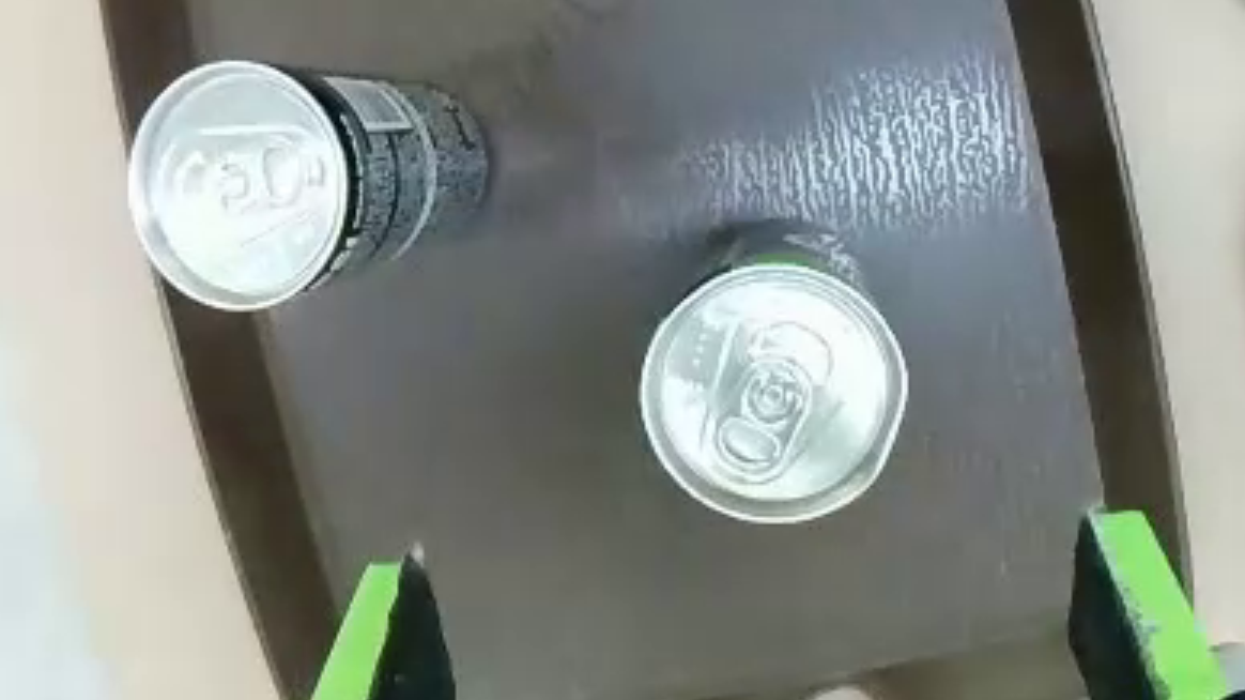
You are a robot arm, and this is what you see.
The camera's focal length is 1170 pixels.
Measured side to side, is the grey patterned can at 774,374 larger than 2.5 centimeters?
Yes

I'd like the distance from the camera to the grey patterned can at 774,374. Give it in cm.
It's roughly 22.1 centimeters from the lens.

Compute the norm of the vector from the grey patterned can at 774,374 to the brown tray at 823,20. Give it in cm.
Close to 14.5 centimeters.

